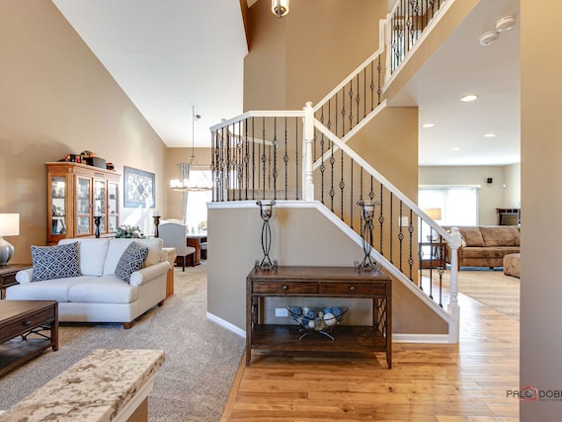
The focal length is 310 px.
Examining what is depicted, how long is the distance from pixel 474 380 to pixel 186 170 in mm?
8528

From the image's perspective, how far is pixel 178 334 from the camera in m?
3.32

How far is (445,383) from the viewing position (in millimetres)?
2374

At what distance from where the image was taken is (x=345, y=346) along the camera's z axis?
2619 mm

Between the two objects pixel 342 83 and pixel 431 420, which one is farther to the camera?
pixel 342 83

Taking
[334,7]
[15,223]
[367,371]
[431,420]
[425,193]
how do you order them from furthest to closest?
[425,193] → [334,7] → [15,223] → [367,371] → [431,420]

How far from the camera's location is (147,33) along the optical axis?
526 cm

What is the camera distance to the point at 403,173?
13.7 ft

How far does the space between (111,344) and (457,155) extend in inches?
325

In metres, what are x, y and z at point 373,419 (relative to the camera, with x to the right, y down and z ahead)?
(0.60, 1.34, 1.97)

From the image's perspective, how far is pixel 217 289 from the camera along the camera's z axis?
361cm

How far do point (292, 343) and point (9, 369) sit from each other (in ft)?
7.53

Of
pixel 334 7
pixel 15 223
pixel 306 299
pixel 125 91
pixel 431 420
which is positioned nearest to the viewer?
pixel 431 420

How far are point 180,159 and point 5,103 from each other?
514 centimetres

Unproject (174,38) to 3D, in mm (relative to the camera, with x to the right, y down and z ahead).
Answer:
(-1842, -2987, 5325)

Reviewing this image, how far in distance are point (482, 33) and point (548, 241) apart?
189 centimetres

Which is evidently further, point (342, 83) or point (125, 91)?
point (125, 91)

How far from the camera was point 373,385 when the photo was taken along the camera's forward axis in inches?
92.0

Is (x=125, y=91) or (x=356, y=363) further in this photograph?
(x=125, y=91)

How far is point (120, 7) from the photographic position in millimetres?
4838

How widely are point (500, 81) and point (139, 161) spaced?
294 inches

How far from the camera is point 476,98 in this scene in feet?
12.1

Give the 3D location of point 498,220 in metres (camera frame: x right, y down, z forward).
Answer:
(6.77, 0.31, 9.45)
